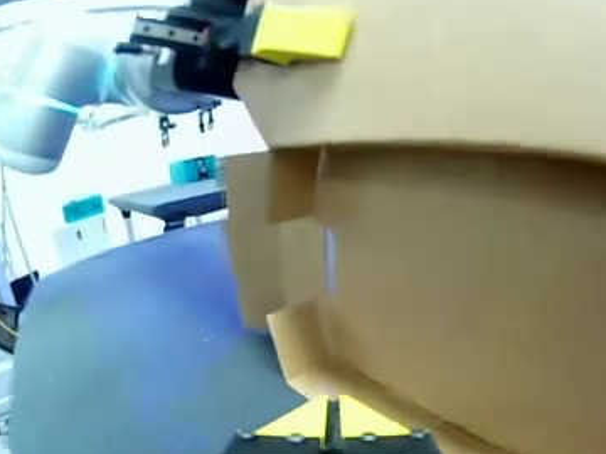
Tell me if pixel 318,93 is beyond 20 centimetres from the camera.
No.

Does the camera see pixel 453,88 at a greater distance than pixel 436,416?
No.

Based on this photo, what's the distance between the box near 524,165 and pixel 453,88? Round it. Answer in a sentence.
The estimated distance from pixel 453,88 to the box near 524,165 is 4 centimetres.

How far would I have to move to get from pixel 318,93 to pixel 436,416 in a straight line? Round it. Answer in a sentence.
The real-world distance between pixel 318,93 and pixel 436,416 is approximately 17 centimetres.

